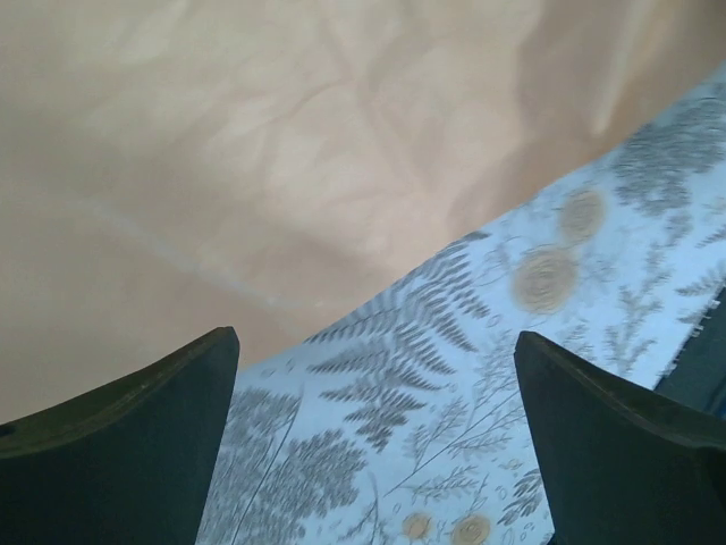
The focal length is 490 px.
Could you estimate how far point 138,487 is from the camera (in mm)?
92

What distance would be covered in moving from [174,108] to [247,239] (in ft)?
0.211

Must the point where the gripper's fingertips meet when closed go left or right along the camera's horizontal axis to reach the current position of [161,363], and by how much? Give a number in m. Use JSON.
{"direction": "left", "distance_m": 0.051}

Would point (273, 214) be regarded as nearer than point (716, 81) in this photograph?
Yes

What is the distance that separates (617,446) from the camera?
0.084 metres

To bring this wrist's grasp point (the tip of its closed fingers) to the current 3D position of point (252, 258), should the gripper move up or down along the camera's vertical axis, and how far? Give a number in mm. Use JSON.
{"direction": "up", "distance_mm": 27}

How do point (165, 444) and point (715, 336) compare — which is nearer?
point (165, 444)

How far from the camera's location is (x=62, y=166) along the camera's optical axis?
215mm

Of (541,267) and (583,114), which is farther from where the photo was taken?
(541,267)

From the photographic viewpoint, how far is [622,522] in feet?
0.270

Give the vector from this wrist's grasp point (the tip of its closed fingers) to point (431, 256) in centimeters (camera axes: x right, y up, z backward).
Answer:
(3.1, 2.9, -10.6)

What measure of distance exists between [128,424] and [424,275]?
0.189m

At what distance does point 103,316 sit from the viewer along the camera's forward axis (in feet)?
0.775

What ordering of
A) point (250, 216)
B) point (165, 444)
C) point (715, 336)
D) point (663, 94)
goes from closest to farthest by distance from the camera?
point (165, 444) < point (250, 216) < point (663, 94) < point (715, 336)

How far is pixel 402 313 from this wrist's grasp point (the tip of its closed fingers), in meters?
0.116

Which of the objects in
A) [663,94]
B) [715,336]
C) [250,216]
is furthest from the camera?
[715,336]

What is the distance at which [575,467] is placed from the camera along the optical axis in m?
0.102

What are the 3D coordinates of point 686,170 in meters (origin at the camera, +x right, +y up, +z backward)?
(0.184, 0.058, -0.267)

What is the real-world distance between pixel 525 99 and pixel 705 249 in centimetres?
15.0

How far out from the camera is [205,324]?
0.799 feet

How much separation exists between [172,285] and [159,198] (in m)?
0.041

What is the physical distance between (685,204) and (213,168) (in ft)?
0.851

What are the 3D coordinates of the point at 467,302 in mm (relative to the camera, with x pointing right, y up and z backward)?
(58, -17, -268)

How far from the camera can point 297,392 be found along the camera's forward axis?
0.267m

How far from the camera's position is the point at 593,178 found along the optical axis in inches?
10.21

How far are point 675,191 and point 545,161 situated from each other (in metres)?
0.085

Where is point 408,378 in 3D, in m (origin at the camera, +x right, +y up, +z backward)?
(0.026, -0.060, -0.275)
